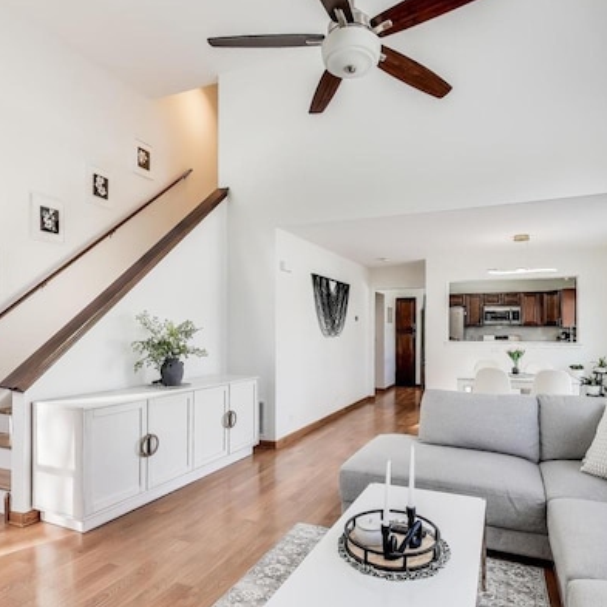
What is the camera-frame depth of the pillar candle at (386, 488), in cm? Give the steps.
Edges: (387, 460), (385, 526)
Actual size across the view ≈ 25.8 cm
Apparent size = √((387 − 385)² + (526 − 460)²) = 66 px
Focal length ≈ 460 px
Distance from the camera = focal length × actual size / apparent size = 460 × 25.8 / 66 = 179.8 cm
